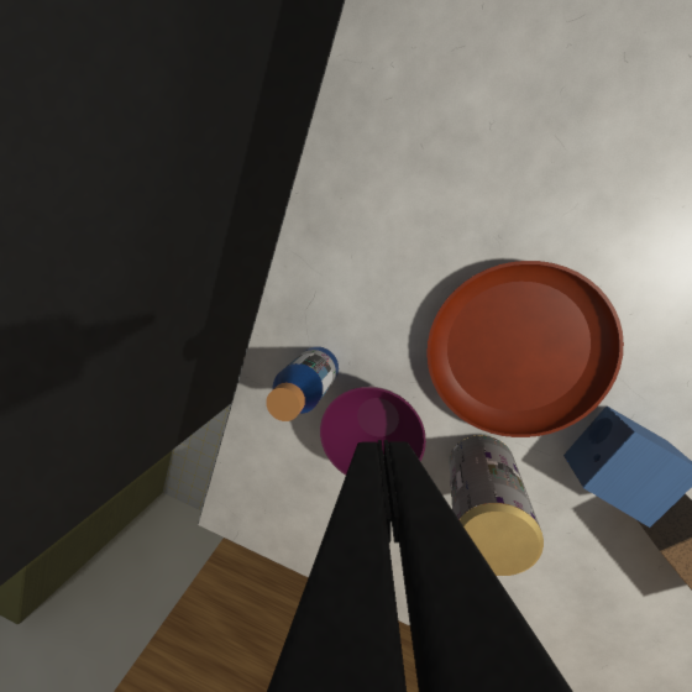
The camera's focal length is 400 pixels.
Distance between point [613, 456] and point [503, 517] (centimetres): 12 cm
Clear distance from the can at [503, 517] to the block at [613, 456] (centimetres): 5 cm
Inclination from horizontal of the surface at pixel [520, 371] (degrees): 0°
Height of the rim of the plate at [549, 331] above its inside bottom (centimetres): 2 cm
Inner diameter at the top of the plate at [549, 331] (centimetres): 16 cm
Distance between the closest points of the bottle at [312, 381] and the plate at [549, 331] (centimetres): 9 cm
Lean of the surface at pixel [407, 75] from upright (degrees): 90°
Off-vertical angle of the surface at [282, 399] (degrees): 90°
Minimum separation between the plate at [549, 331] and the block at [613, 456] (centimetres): 2 cm
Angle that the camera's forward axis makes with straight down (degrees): 19°
